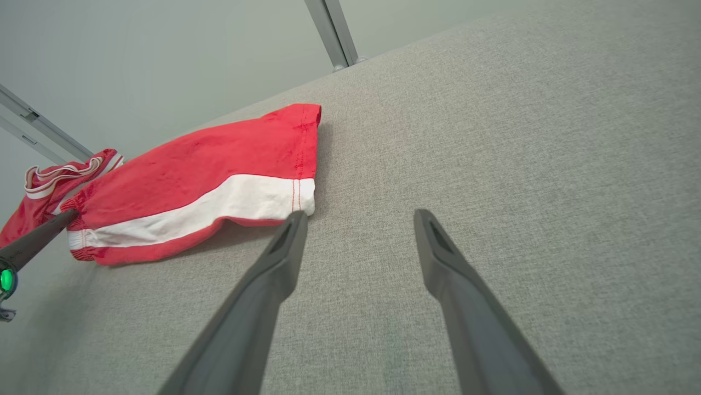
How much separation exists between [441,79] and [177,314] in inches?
13.16

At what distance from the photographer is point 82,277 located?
308mm

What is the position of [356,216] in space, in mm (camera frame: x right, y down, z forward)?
(5, 14, 213)

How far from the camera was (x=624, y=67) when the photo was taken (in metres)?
0.21

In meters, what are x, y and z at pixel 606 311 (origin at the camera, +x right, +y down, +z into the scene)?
(0.130, 0.057, 0.132)

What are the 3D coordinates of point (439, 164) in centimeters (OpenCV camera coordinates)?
(7.1, -2.7, 21.5)

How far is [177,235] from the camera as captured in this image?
0.26 meters

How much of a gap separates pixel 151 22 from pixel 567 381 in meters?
0.96

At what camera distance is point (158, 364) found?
20.7cm

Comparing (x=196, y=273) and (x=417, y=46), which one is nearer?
(x=196, y=273)

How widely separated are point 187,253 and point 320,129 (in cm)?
18.4

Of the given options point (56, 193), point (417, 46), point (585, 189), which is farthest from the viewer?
point (56, 193)

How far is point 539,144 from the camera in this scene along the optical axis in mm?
194

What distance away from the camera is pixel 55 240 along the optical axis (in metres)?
0.41

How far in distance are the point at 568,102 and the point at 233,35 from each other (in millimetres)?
748

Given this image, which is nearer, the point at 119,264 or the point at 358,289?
the point at 358,289

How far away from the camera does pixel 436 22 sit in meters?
0.64

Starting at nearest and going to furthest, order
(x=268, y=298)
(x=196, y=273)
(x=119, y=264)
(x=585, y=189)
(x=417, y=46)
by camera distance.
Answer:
(x=268, y=298)
(x=585, y=189)
(x=196, y=273)
(x=119, y=264)
(x=417, y=46)

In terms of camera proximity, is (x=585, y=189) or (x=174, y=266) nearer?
(x=585, y=189)

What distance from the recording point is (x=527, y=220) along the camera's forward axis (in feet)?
0.55

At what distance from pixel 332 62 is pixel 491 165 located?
2.135 ft

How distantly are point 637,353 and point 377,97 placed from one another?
28.2 centimetres

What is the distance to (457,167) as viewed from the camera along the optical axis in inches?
8.15
